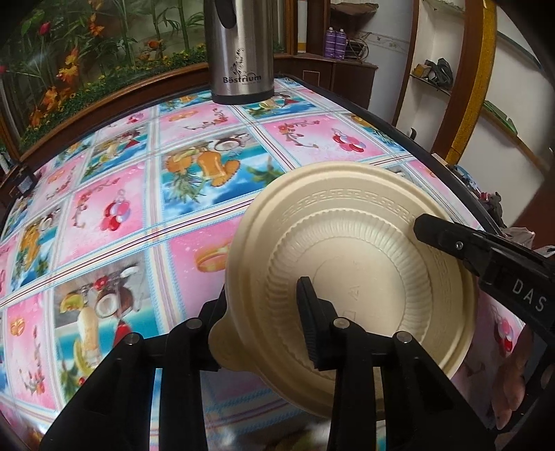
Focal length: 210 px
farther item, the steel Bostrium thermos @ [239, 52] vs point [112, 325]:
steel Bostrium thermos @ [239, 52]
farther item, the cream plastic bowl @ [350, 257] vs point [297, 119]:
point [297, 119]
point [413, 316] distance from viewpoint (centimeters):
10.8
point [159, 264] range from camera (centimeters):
15.0
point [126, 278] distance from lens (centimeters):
14.1
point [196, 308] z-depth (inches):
5.1
